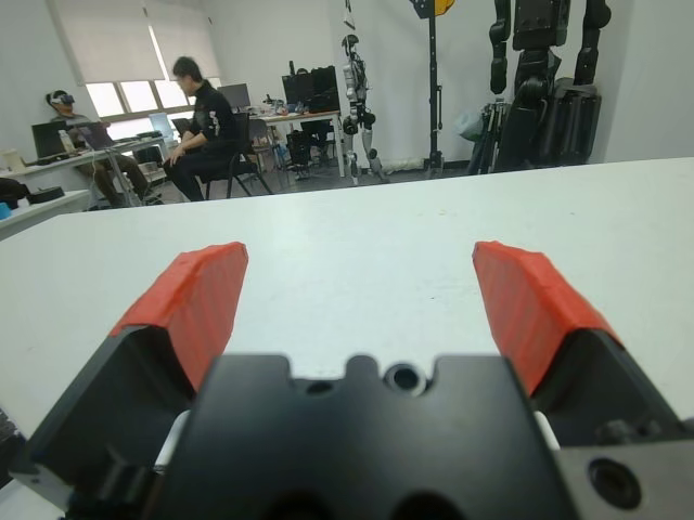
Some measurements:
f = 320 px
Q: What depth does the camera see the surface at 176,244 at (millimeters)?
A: ~487 mm
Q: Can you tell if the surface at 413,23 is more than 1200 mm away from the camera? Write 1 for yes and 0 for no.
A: 1
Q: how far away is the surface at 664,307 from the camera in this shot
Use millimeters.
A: ~239 mm
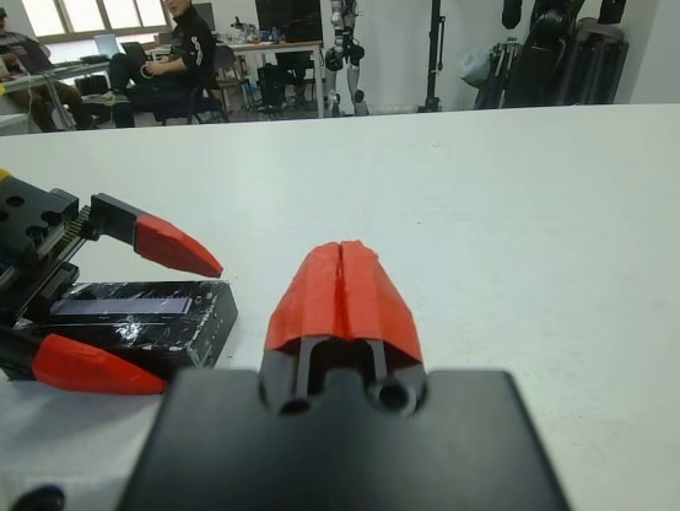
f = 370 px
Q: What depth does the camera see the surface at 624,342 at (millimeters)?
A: ~156 mm
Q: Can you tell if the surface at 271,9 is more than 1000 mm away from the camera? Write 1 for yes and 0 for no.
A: 1
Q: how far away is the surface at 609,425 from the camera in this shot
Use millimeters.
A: ~124 mm
